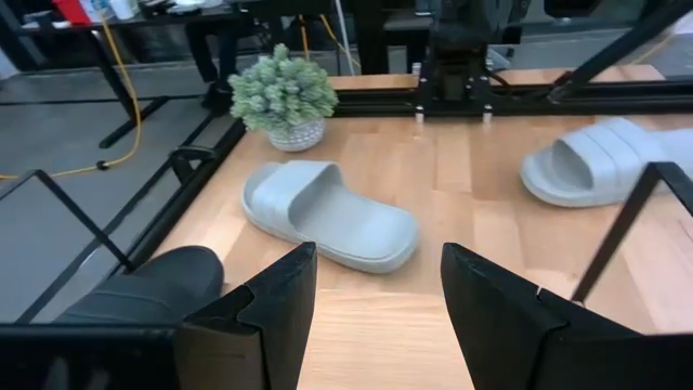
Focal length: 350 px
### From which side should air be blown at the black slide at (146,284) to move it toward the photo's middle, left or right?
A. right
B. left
B. left

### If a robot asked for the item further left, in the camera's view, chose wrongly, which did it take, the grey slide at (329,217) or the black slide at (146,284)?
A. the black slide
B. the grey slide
B. the grey slide

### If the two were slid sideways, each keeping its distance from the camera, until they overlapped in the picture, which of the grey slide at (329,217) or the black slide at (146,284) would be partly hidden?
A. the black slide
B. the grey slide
B. the grey slide

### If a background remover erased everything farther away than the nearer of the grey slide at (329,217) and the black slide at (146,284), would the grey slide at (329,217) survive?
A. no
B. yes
A. no

